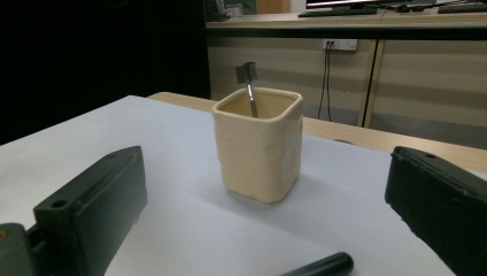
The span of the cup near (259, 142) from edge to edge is 3.8 in.
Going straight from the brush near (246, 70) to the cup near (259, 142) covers 4.1 in.
